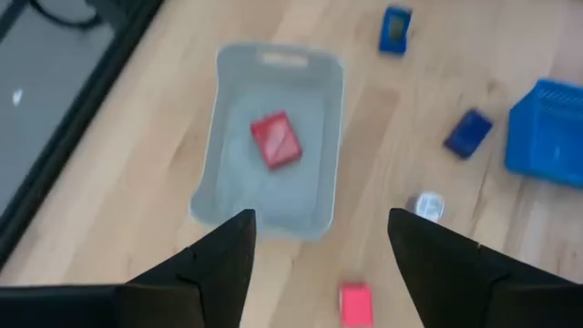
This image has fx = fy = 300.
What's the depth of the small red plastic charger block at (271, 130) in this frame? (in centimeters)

about 35.0 centimeters

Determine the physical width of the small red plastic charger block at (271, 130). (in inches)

about 1.7 inches

